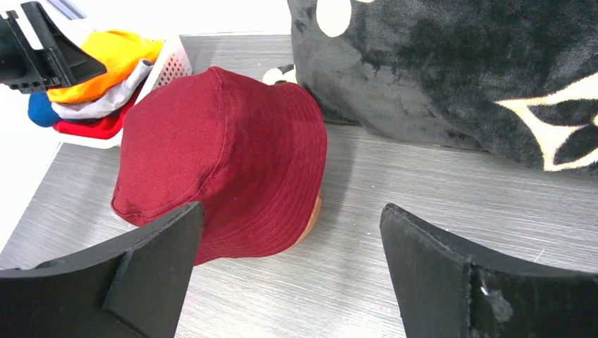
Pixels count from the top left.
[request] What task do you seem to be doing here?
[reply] You seem to be reaching towards a dark red hat, perhaps to pick it up or move it, though the exact goal isn't clear.
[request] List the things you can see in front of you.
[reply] A dark red bucket hat, a white basket holding colourful cloths, a dark grey plush item with cream markings, part of a black device at the upper left, and black gripper fingers.
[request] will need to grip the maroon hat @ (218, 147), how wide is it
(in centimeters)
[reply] About 19.1 cm
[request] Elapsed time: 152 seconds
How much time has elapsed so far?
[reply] 152 seconds
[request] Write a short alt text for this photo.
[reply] A gripper's view of a dark red bucket hat on a grey wood-look surface, with a white basket of colourful cloths and a dark plush item behind it.
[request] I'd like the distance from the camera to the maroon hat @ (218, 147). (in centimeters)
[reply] About 23.6 cm
